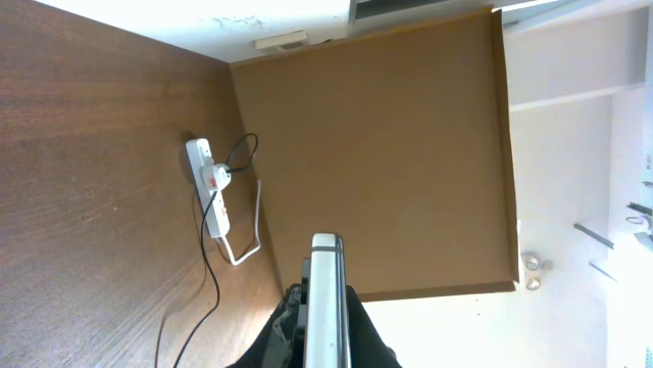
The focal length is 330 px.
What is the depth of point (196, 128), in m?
0.708
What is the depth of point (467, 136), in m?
0.975
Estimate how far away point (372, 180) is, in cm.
103.1
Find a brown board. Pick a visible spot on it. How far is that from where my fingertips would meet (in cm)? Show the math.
Where the fingertips would meet: at (324, 302), depth ≈ 9.5 cm
Brown board: at (374, 110), depth ≈ 98.2 cm
Forward = object depth - fingertip depth = 98.2 - 9.5 = 88.7 cm
Right of the fingertips ≈ 14.0 cm
Down from the fingertips ≈ -25.2 cm
Distance = sqrt(forward^2 + right^2 + down^2) = sqrt(88.7^2 + 14.0^2 + (-25.2)^2) = 93.3 cm
